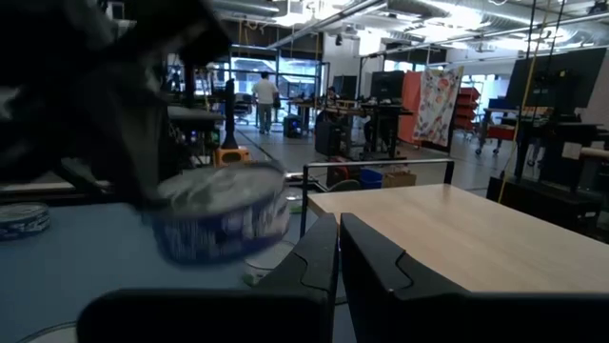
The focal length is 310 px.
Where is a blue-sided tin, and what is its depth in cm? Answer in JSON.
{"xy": [225, 222], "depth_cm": 17.2}
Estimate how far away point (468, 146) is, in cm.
498.9
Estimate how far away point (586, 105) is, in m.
2.229
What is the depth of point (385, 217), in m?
0.281
